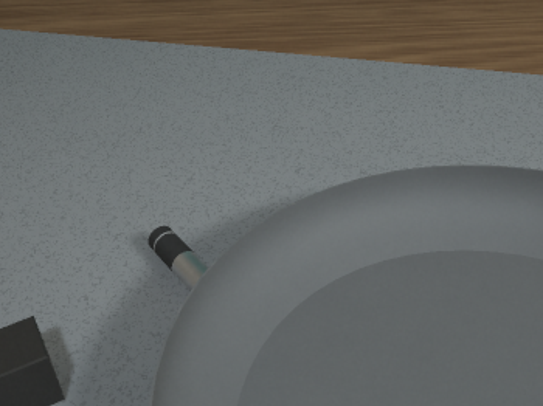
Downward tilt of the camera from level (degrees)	39 degrees
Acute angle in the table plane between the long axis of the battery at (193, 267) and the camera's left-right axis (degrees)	54 degrees
